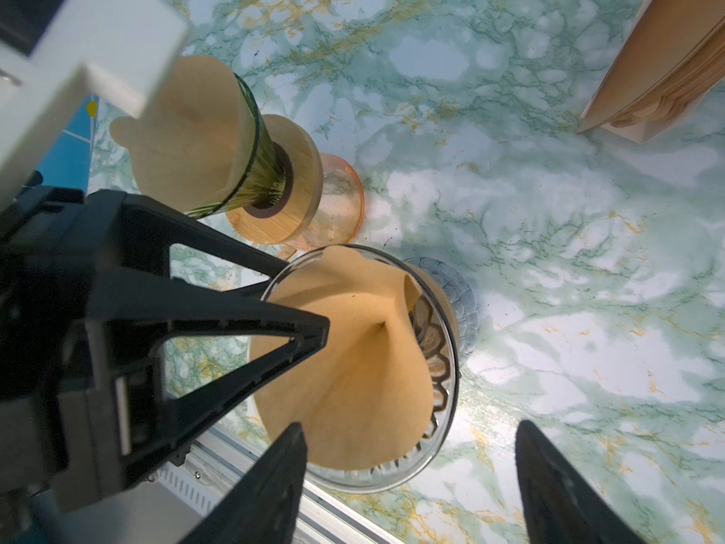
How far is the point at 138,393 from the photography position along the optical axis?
0.348 ft

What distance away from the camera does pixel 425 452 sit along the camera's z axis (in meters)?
0.135

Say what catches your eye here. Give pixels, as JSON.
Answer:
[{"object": "white housing", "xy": [44, 61]}]

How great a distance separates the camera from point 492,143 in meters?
0.266

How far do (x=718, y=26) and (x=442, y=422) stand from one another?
0.815ft

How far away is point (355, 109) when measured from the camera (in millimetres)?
336

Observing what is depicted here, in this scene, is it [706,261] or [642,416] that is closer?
[706,261]

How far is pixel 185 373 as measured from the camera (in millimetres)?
480

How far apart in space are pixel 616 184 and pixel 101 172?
0.721 meters

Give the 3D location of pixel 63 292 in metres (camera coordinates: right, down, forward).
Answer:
(-0.083, 0.005, 0.101)

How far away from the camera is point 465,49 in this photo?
276 millimetres

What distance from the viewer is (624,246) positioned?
0.219m

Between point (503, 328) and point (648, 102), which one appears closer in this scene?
point (648, 102)

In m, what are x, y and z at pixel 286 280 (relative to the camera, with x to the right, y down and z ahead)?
(-0.036, 0.004, 0.158)

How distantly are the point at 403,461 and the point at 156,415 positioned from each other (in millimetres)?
98

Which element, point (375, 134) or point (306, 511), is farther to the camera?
point (306, 511)

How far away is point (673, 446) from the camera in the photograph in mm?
207

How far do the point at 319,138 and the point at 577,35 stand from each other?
268 mm
